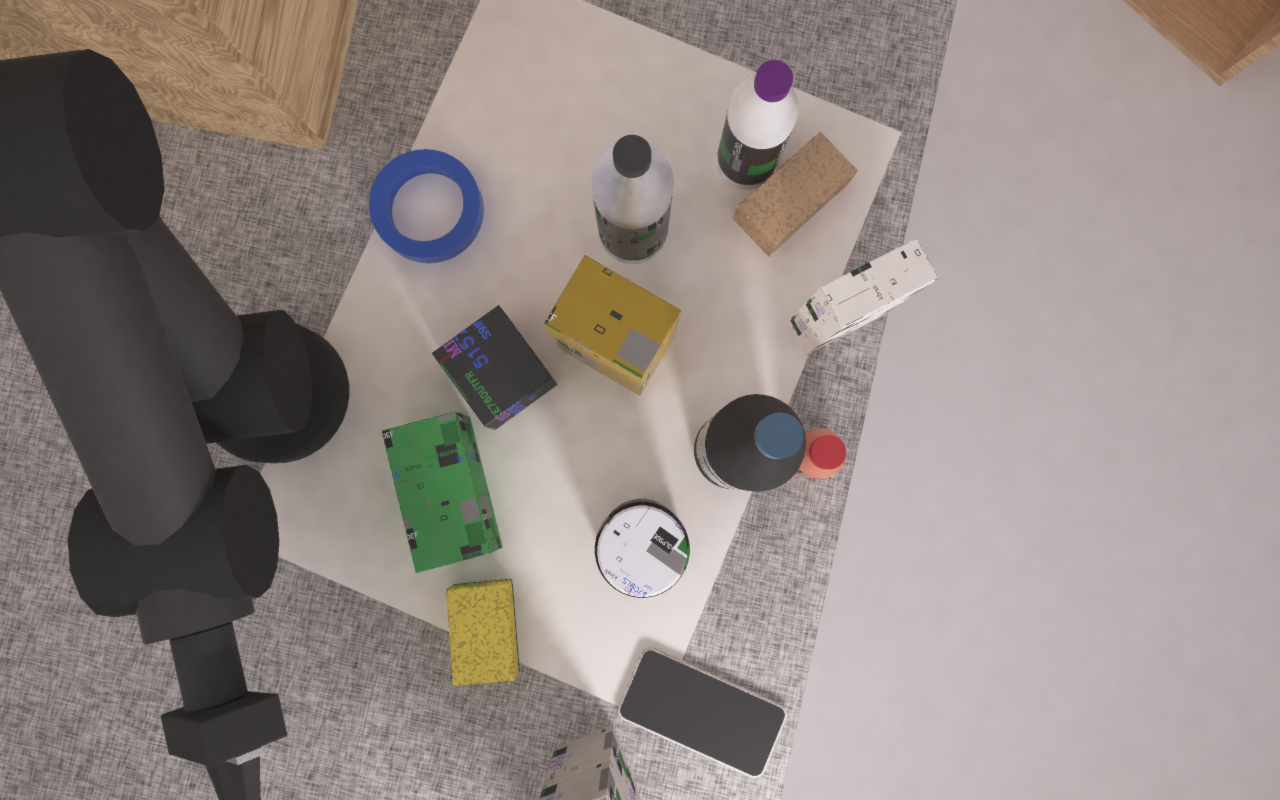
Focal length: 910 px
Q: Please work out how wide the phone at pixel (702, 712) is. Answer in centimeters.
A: 7 cm
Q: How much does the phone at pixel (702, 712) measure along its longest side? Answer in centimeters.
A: 15 cm
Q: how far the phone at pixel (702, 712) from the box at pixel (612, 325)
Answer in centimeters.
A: 38 cm
